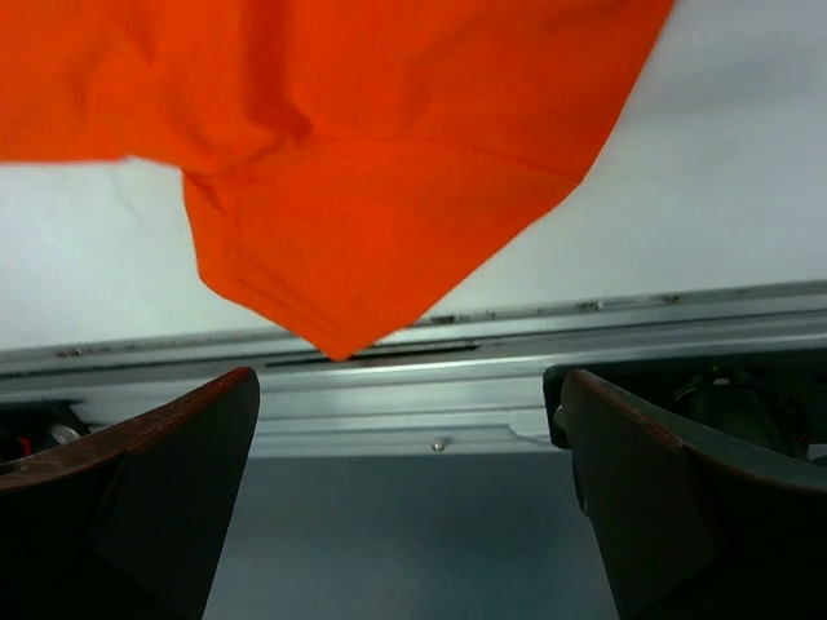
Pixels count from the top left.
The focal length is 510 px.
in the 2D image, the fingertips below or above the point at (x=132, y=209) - below
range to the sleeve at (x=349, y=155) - 254 millimetres
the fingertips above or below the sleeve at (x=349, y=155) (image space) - below
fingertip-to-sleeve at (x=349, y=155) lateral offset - 28 millimetres left
